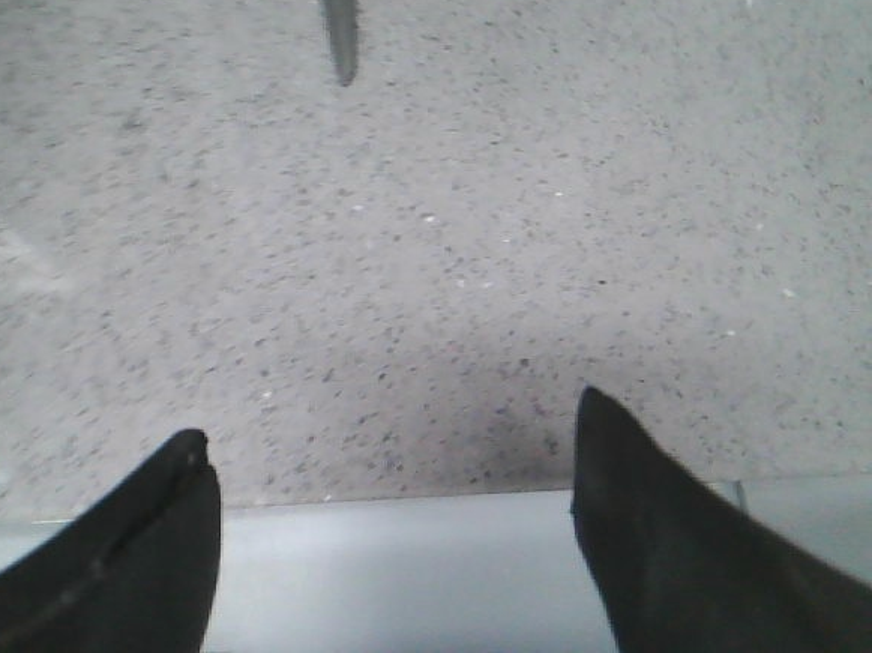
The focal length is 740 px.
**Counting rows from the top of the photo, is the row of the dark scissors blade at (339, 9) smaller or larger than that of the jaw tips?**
Smaller

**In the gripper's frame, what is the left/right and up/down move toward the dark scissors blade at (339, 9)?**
2.5 cm left; 6.6 cm up

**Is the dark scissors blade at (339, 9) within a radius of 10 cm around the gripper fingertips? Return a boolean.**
False

